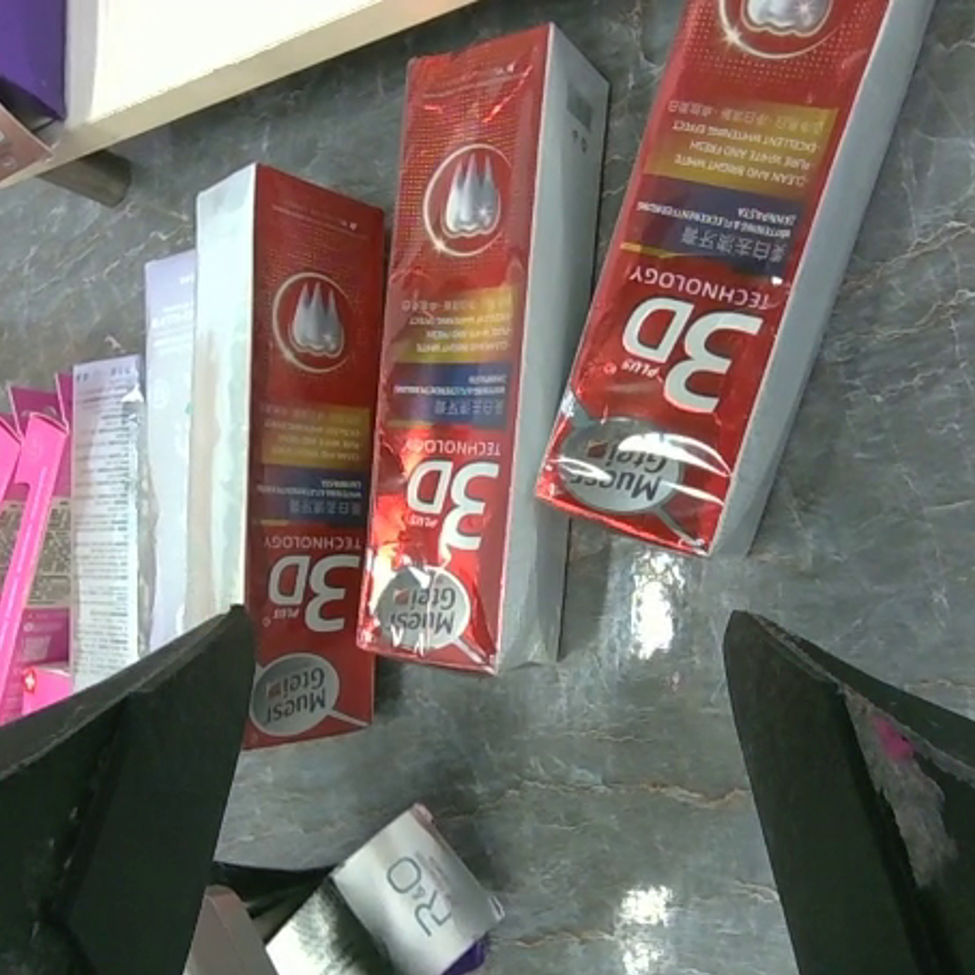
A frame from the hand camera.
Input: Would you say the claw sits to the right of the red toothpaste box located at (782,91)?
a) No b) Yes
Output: a
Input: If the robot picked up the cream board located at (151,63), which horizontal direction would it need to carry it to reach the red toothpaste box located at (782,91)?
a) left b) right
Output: b
